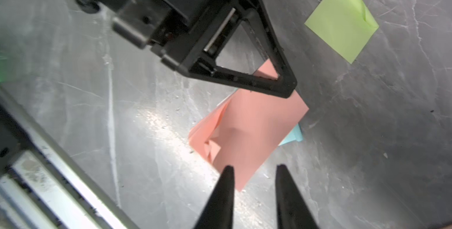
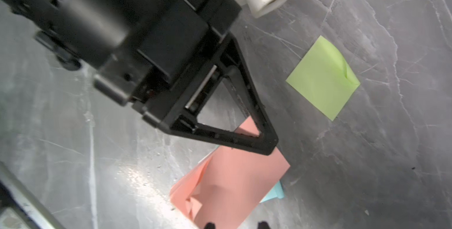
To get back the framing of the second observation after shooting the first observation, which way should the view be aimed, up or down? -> up
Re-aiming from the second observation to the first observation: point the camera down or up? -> down
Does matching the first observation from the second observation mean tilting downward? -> yes
